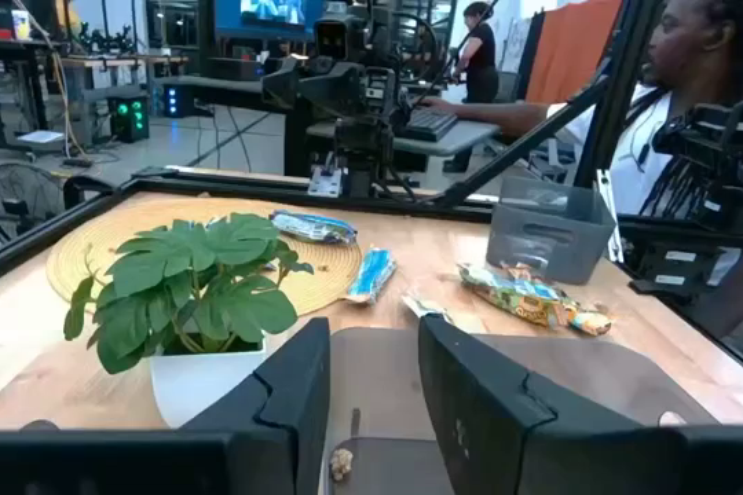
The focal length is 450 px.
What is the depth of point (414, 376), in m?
0.275
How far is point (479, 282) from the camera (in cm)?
47.8
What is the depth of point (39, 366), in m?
0.333
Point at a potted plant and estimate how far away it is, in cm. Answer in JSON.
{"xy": [190, 303], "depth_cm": 22.3}
